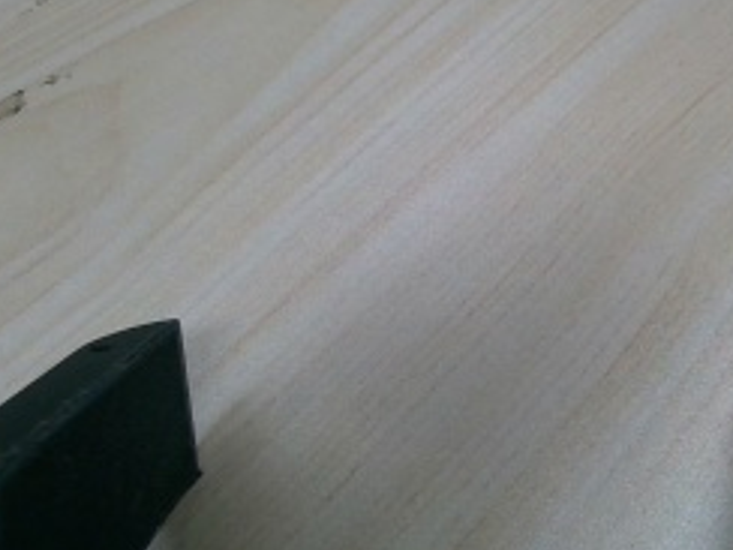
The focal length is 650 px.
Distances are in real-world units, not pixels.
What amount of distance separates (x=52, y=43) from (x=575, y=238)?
11.7 cm

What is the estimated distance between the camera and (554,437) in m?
0.096

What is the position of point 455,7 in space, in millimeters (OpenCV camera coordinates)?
(20, -58, 143)

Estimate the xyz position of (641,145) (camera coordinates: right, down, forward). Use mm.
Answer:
(53, -25, 120)

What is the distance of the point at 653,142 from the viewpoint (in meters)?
0.120

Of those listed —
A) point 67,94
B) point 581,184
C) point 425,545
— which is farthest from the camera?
point 67,94

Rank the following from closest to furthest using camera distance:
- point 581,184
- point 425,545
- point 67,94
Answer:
point 425,545 < point 581,184 < point 67,94

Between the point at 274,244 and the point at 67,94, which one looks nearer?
the point at 274,244

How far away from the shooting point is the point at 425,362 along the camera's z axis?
0.342 ft

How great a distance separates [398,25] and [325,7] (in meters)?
0.017

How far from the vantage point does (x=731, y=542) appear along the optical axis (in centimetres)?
8.5

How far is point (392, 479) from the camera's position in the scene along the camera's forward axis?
0.315ft

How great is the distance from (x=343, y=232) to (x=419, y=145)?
23mm

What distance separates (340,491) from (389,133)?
0.068 metres

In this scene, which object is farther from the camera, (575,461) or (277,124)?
(277,124)

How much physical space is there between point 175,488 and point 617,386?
6.6 cm

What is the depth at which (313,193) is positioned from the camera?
0.402ft

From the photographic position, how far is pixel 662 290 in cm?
10.5

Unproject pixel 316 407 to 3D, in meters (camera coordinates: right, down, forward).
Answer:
(-0.007, 0.021, 0.103)

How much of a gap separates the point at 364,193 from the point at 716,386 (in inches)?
2.70

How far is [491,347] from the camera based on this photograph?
0.341 ft

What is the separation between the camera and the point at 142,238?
12.2cm

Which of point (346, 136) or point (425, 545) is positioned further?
point (346, 136)
